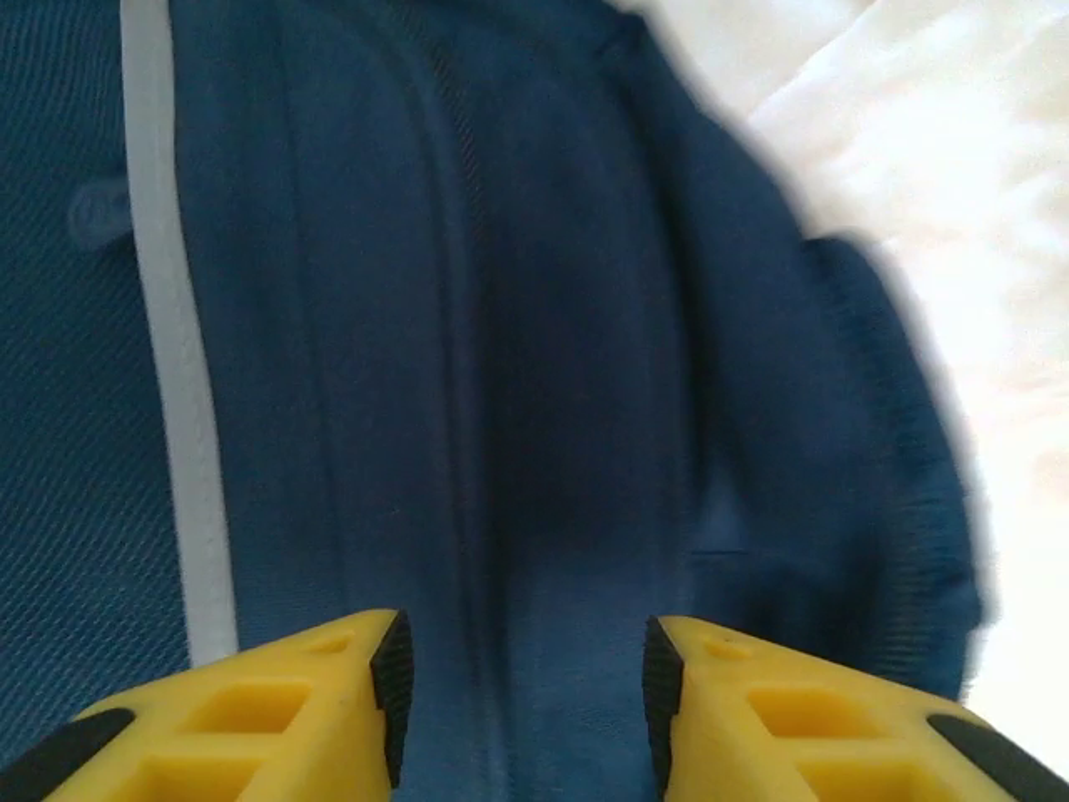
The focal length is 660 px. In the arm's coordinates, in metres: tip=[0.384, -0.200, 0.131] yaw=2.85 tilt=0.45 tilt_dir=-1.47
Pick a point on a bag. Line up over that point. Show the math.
Bag: pixel (558, 355)
Going straight down, the gripper lands at: (582, 528)
Gap right in the picture ≈ -0.007 m
Gap up in the picture ≈ 0.045 m
Picture right, in the arm's axes = (cos(yaw), sin(yaw)) = (cos(2.85), sin(2.85)) = (-0.958, 0.287)
Picture up, in the arm's axes = (-sin(yaw), cos(yaw)) = (-0.287, -0.958)
Move = gap right × picture right + gap up × picture up = -0.007 × (-0.958, 0.287) + 0.045 × (-0.287, -0.958) = (-0.006, -0.045) m
New position = tip + move = (0.384, -0.200) + (-0.006, -0.045) = (0.378, -0.245) m
Length of the move = √((-0.006)² + (-0.045)²) = 0.045 m
Already lined up (within 0.02 m)? 0.045 ≥ 0.02, so no
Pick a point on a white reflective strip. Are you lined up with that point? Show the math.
White reflective strip: pixel (161, 308)
Going straight down, the gripper lands at: (582, 528)
Gap right in the picture ≈ -0.105 m
Gap up in the picture ≈ 0.056 m
Picture right, in the arm's axes = (cos(yaw), sin(yaw)) = (cos(2.85), sin(2.85)) = (-0.958, 0.287)
Picture up, in the arm's axes = (-sin(yaw), cos(yaw)) = (-0.287, -0.958)
Move = gap right × picture right + gap up × picture up = -0.105 × (-0.958, 0.287) + 0.056 × (-0.287, -0.958) = (0.085, -0.084) m
New position = tip + move = (0.384, -0.200) + (0.085, -0.084) = (0.469, -0.284) m
Length of the move = √(0.085² + (-0.084)²) = 0.120 m
Lined up (within 0.02 m)? 0.120 ≥ 0.02, so no
